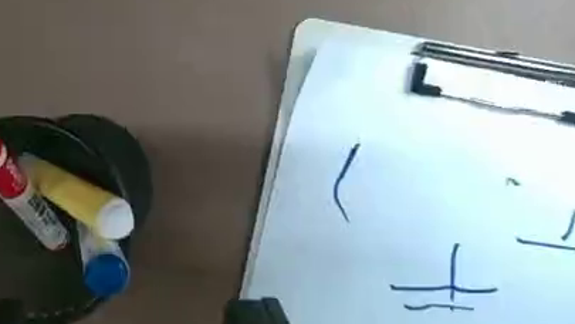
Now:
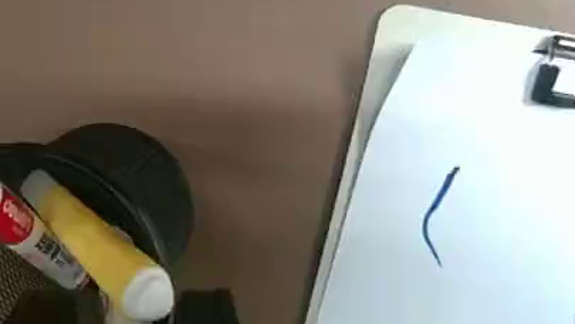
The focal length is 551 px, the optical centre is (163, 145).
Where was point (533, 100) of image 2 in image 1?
[411, 91]
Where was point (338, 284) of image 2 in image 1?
[269, 241]
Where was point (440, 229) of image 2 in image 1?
[347, 194]
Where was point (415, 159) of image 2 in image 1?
[325, 138]
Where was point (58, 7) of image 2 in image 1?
[42, 20]
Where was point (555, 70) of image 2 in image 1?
[425, 67]
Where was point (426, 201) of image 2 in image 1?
[335, 171]
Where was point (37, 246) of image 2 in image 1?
[29, 202]
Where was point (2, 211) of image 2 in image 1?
[5, 167]
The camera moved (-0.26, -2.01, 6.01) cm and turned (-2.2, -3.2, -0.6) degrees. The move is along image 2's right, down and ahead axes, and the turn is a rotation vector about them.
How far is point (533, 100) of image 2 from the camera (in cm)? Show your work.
In image 1: (411, 91)
Lens distortion: small
Corrected for the turn = (411, 91) rotated by (2.2, 3.2, 0.6) degrees = (451, 71)
Disparity in x = 451 - 533 = -82 px
Pixels from centre = 451 - 163 = 288 px
Depth = (focal length * move right - pixels from centre * move ahead) / disparity = (551 * (-0.26) - 288 * 6.01) / (-82) = (-143.26 - 1730.88) / (-82) = -1874.14 / (-82) = 22.9 cm
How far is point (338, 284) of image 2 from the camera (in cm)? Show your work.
In image 1: (269, 241)
Lens distortion: small
Corrected for the turn = (269, 241) rotated by (2.2, 3.2, 0.6) degrees = (300, 222)
Disparity in y = 222 - 284 = -62 px
Pixels from centre = 222 - 145 = 77 px
Depth = (focal length * move down - pixels from centre * move ahead) / disparity = (551 * (-2.01) - 77 * 6.01) / (-62) = (-1107.51 - 462.77) / (-62) = -1570.28 / (-62) = 25.3 cm
